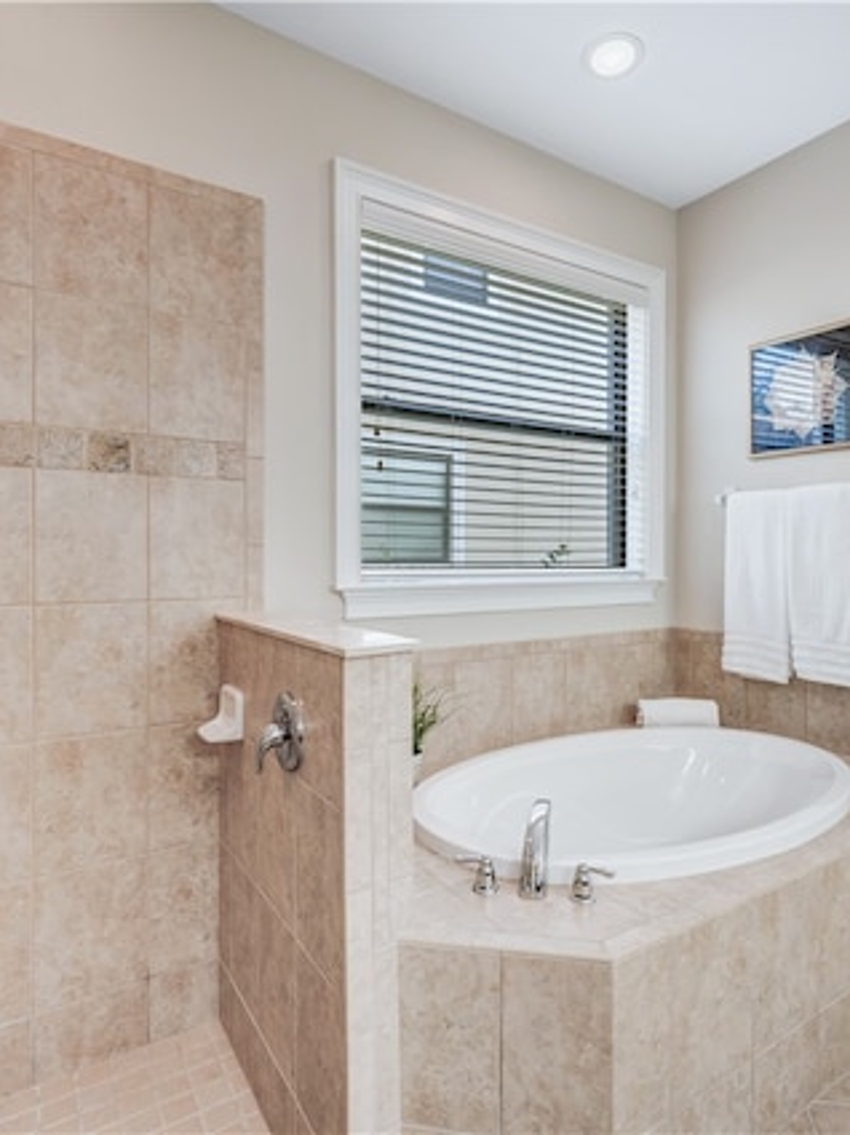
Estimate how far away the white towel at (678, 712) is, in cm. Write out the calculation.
Opposite edges: (636, 712), (720, 712)
True size ≈ 30.1 cm
Size in pixels = 720 - 636 = 84 px
Focal length ≈ 690 px
Depth = focal length · true size / size in pixels = 690 · 30.1 / 84 = 247.2 cm
